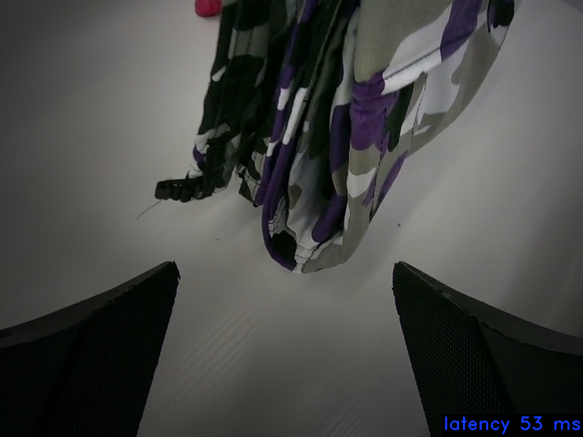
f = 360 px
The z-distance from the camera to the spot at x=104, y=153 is 33.4 centimeters.
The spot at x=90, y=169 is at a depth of 32.7 centimeters.
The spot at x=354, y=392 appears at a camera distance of 26.0 centimeters.
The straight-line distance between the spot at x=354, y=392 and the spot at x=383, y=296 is 7.6 centimeters.
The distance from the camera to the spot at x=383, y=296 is 28.7 centimeters.
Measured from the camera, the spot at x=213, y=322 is 27.7 centimeters away.
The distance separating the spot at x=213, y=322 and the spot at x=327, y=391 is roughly 10.0 centimeters.
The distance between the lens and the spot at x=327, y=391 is 26.0 centimeters.
